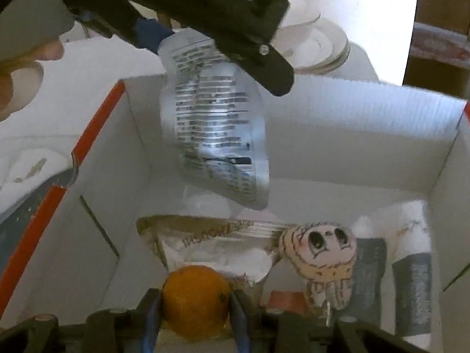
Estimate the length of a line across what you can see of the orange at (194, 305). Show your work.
Real size ≈ 3.1 cm
Endpoints: (189, 341), (201, 265)
Size in pixels = √((201 − 189)² + (341 − 265)²) = 77 px
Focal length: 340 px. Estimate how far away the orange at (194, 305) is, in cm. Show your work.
Depth = focal length × real size ÷ size in pixels = 340 × 3.1 ÷ 77 = 13.7 cm
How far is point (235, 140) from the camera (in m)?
0.176
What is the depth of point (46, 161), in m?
0.379
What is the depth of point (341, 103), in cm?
22.0
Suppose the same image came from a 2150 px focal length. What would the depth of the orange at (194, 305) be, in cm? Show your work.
Depth = focal length × real size ÷ size in pixels = 2150 × 3.1 ÷ 77 = 86.6 cm
